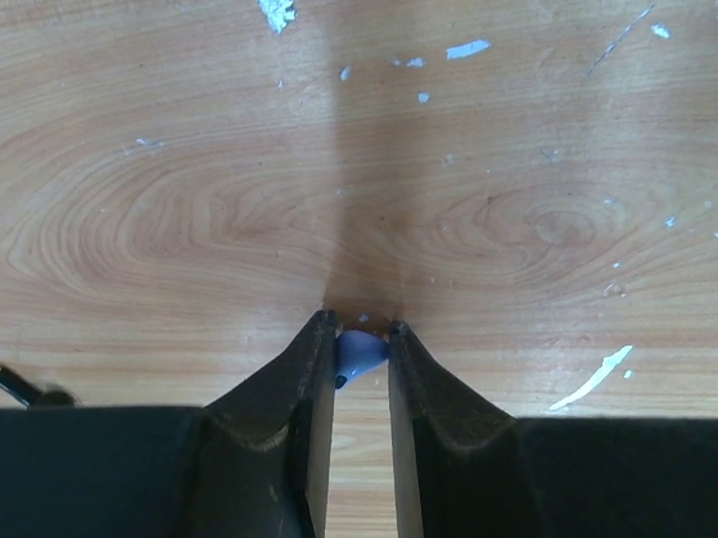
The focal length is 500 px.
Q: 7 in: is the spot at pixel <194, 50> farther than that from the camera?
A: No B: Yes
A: A
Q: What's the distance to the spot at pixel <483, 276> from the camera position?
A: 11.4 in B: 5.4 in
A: B
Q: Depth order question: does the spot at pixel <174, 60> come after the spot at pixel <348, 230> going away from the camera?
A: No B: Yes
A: A
